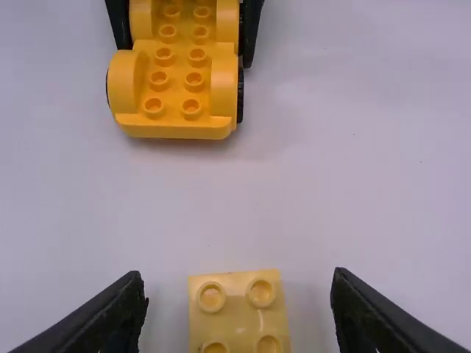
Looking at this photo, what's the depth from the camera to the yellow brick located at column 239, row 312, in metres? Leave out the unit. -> 0.09
